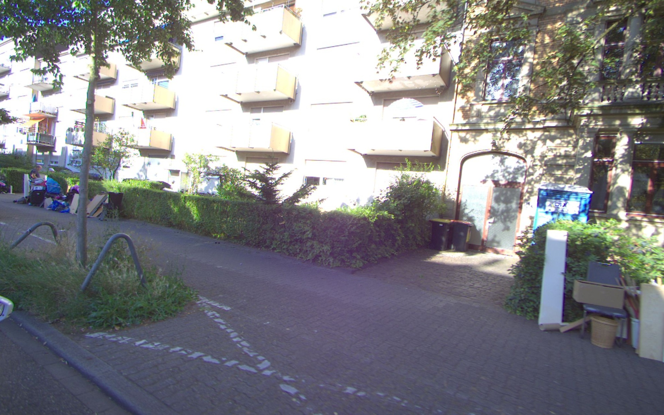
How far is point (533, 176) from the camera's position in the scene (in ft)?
39.2

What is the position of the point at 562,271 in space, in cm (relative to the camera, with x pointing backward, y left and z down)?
(-523, -350, 80)

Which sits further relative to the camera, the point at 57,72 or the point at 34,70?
the point at 57,72

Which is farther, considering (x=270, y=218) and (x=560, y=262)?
(x=270, y=218)

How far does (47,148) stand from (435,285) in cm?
4179

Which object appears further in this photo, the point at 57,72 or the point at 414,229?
the point at 414,229

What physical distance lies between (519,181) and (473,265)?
467cm

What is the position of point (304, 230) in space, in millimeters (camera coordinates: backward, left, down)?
(-7808, 660, 303)

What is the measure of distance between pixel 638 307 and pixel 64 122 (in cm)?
4153

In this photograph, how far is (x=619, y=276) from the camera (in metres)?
4.73

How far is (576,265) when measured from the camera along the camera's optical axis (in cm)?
521

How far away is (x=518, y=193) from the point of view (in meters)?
12.5

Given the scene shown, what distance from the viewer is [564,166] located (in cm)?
1132

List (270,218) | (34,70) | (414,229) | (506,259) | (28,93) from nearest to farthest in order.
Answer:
(34,70)
(270,218)
(414,229)
(506,259)
(28,93)

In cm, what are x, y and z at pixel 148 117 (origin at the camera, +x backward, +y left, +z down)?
(-2502, 1353, -702)

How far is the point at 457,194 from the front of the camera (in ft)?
44.0

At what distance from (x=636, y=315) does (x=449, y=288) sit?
2830 mm

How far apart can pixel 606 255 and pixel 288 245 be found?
6268mm

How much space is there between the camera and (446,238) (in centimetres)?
1218

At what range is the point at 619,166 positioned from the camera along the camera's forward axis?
32.0ft

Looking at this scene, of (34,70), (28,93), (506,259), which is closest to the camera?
(34,70)

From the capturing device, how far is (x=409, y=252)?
10635 mm

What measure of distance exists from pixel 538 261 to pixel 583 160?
6772mm
